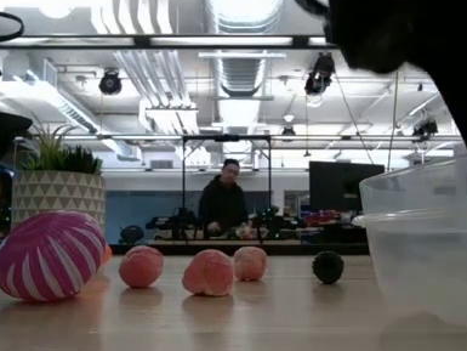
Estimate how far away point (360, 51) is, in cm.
24.2
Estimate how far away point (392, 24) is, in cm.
22.7
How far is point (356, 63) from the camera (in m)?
0.254
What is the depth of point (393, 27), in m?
0.229
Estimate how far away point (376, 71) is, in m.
0.264
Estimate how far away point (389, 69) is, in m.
0.268
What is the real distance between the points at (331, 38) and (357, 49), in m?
0.017
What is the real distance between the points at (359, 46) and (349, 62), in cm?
1.1
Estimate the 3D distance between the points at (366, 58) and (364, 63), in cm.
0.4
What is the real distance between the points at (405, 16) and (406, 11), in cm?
1.6
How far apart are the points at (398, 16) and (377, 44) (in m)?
0.021
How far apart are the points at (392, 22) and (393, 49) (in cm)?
5.1
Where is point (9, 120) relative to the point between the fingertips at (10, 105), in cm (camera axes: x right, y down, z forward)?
-1.6, 0.9, 2.6
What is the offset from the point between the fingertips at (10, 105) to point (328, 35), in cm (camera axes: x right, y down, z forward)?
25.0, -2.1, -9.7
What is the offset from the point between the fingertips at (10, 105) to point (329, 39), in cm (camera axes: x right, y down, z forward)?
25.0, -1.8, -9.8
